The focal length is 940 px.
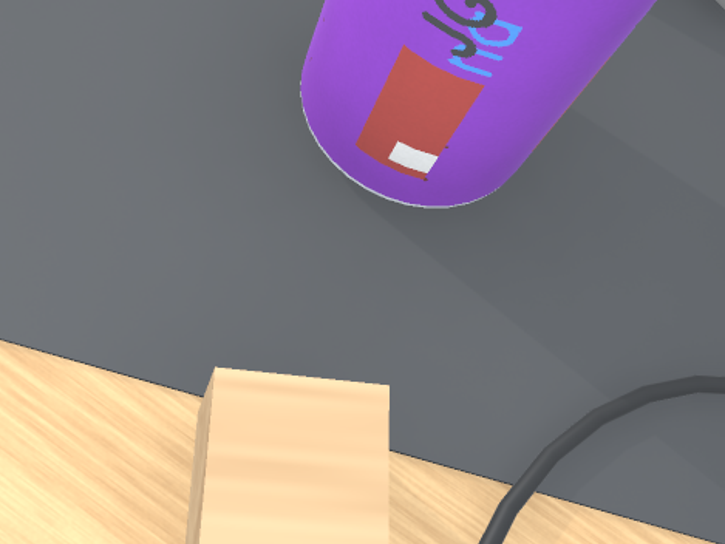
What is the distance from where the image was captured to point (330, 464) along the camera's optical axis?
0.484ft

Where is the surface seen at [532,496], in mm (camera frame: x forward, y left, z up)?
(186, -32, -43)

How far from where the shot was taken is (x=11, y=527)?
159 millimetres

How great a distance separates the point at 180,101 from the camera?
199 mm

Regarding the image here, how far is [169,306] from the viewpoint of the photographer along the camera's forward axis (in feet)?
0.593

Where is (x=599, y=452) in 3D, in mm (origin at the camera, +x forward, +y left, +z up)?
(192, -47, -36)

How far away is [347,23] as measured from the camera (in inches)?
6.63

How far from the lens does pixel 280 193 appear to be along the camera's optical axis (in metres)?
0.196

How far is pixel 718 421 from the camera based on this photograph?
202 millimetres

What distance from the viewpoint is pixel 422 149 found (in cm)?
17.9
